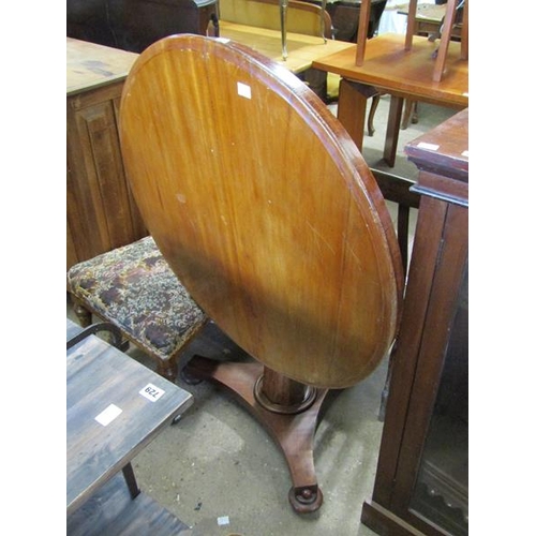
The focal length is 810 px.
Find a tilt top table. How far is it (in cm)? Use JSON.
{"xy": [265, 228], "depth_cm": 189.1}
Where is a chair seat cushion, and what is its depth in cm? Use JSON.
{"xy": [138, 296], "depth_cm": 252.9}
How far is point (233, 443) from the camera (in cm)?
261.6
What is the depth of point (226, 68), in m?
1.735
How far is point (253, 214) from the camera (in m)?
1.895
